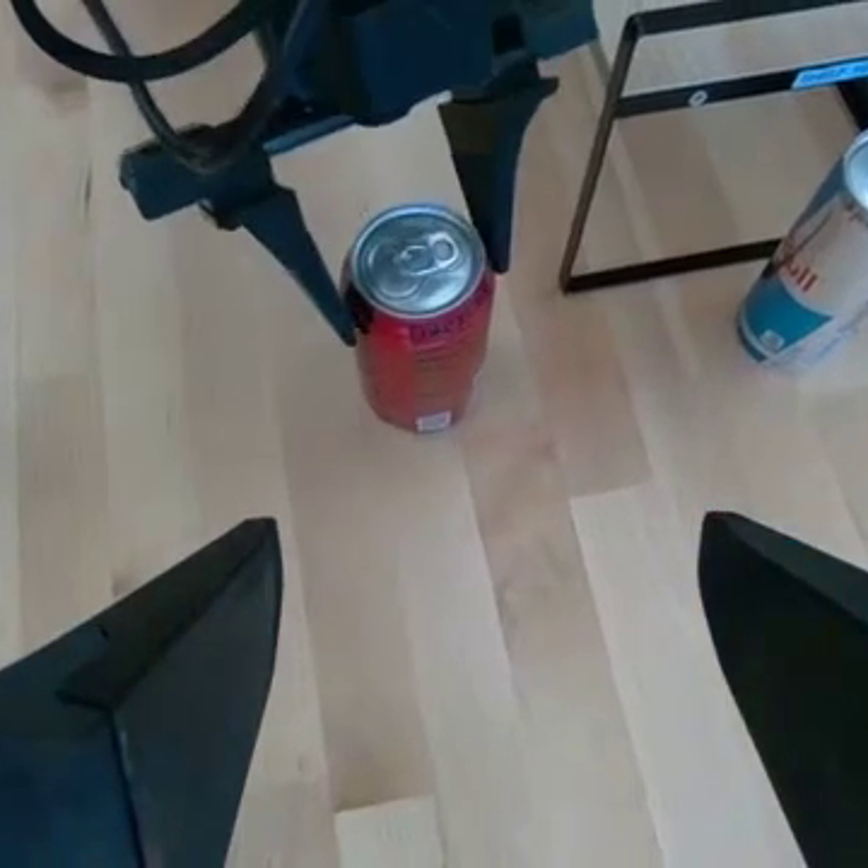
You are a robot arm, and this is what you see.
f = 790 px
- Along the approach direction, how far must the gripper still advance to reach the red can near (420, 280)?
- ~222 mm
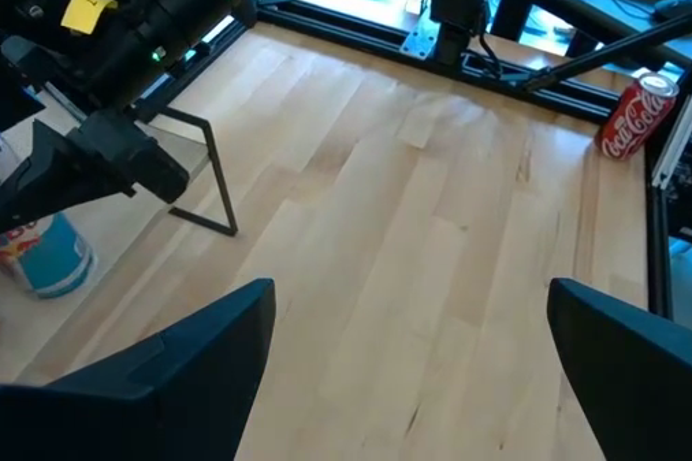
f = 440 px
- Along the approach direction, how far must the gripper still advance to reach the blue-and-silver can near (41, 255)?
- ~163 mm
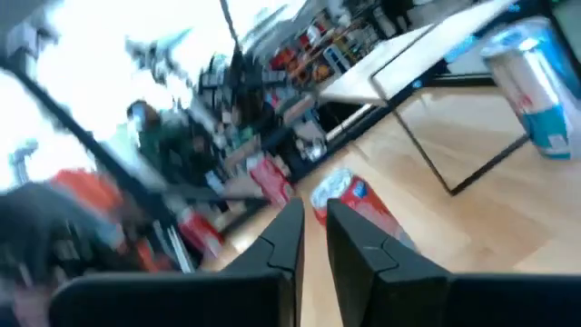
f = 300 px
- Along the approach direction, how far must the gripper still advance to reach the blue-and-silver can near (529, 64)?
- ~176 mm
